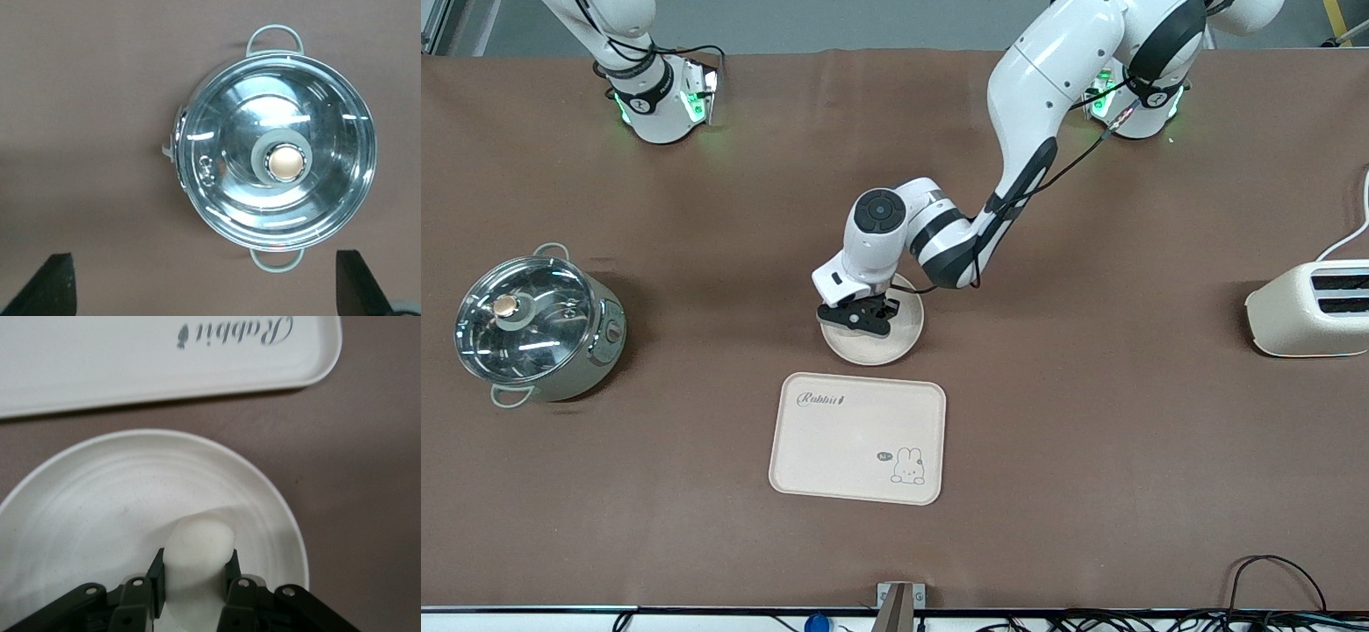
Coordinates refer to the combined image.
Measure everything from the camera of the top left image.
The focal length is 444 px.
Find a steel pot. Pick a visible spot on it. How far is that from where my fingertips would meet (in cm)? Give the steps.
Where the fingertips would meet: at (205, 259), depth ≈ 16.4 cm
Steel pot: at (277, 157), depth ≈ 48.6 cm
Ahead = object depth - fingertip depth = 48.6 - 16.4 = 32.2 cm
Right of the fingertips ≈ 5.7 cm
Down from the fingertips ≈ 0.5 cm
Distance = sqrt(ahead^2 + right^2 + down^2) = sqrt(32.2^2 + 5.7^2 + 0.5^2) = 32.7 cm
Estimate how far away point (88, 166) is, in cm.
65.1
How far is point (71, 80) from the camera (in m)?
0.644
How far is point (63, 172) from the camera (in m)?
0.649
